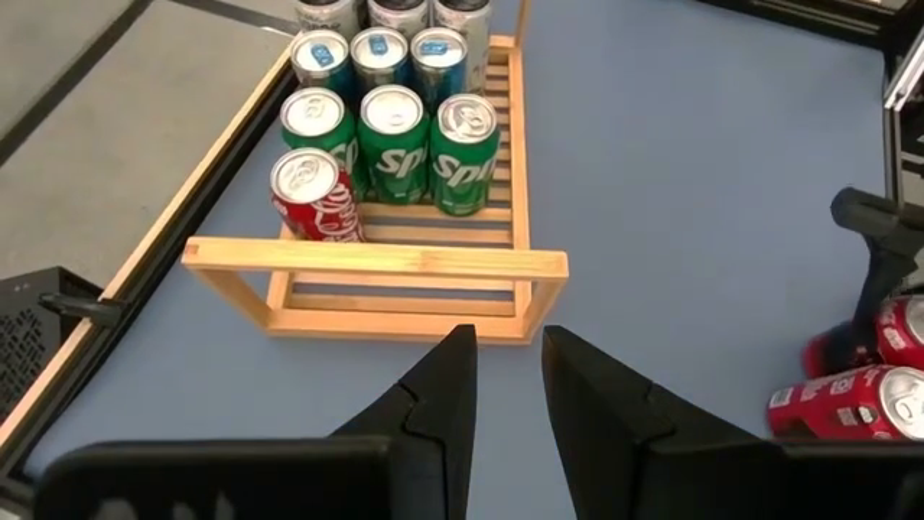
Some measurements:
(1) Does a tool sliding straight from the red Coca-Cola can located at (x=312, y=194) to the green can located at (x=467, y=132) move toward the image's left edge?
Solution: no
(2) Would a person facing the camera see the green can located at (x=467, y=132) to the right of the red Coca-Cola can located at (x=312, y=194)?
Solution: no
